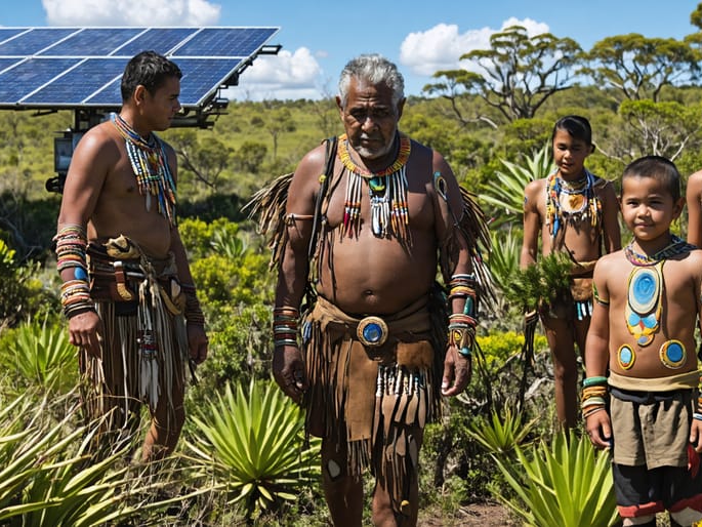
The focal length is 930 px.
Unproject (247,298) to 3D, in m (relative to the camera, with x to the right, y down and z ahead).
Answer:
(-1.02, 0.35, 9.19)

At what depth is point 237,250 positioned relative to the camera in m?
12.2

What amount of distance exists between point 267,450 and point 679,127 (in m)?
15.7

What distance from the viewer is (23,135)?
44396 millimetres

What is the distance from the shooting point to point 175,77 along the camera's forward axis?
13.0ft

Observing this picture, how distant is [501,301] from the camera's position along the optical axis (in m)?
8.66

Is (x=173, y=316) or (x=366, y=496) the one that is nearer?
(x=173, y=316)

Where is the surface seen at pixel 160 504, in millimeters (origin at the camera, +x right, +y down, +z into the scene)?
(-764, 968, 3753)

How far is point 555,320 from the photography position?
16.6 feet

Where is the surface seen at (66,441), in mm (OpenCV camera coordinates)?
(-1062, 663, 3503)

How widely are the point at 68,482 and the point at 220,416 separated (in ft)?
5.18

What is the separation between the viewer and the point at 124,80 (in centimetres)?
395

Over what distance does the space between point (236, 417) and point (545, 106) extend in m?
51.5

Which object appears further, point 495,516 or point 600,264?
point 495,516

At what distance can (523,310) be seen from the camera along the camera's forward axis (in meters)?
5.26

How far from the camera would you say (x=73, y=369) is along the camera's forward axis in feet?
19.7

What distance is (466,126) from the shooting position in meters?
42.6

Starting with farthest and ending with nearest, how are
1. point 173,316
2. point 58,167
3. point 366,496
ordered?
1. point 58,167
2. point 366,496
3. point 173,316

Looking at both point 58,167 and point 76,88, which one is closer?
point 58,167

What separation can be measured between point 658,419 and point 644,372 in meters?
0.18

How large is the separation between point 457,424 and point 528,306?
0.88 meters

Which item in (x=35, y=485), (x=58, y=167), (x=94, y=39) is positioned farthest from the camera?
(x=94, y=39)

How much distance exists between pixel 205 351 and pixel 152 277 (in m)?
0.59
